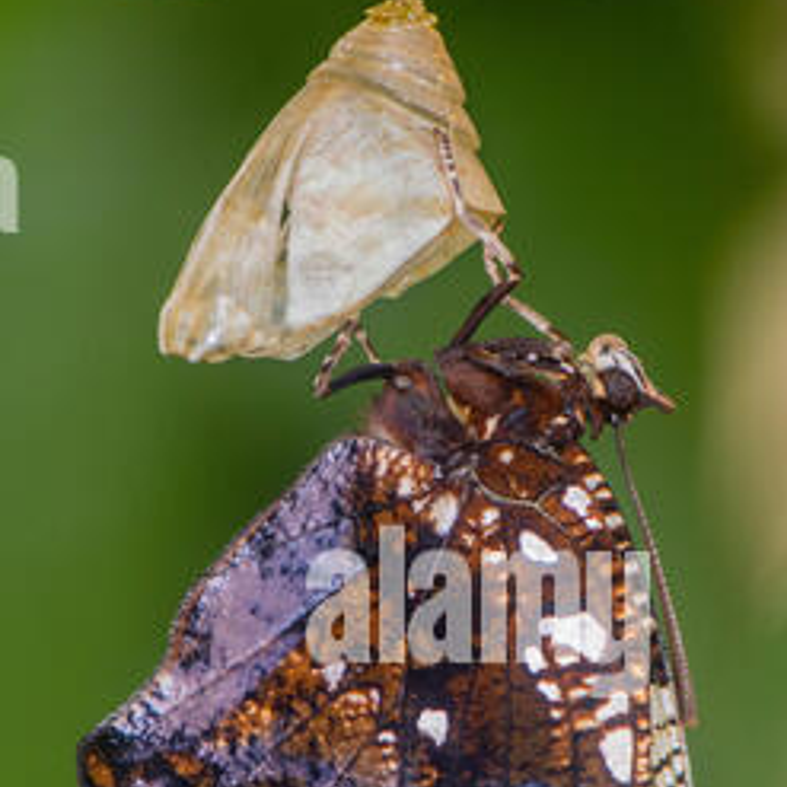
Give me the range from the camera to the butterfly at (431, 766).
A: 136 mm
B: 87 mm
C: 56 mm
Answer:
A: 136 mm
Can you tell how far the chrysalis shell at (336, 199) is from the camera?
A: 240 mm
B: 124 mm
Answer:
B: 124 mm
Does the camera see the point at (584, 262) at a greater distance than the point at (364, 597)?
A: No
B: Yes
Answer:
B: Yes
How far is the point at (670, 310) from where the picture was taken?
A: 164 mm
B: 23 mm
C: 44 mm
D: 85 mm
Answer:
A: 164 mm
What is the distance between the camera and the point at (403, 431)?
A: 137 mm
B: 213 mm
Answer:
A: 137 mm
How much distance lies between the chrysalis shell at (336, 199) and the butterfly at (431, 766), point to point?
A: 232 mm
B: 31 mm
C: 119 mm
D: 61 mm
Answer:
B: 31 mm
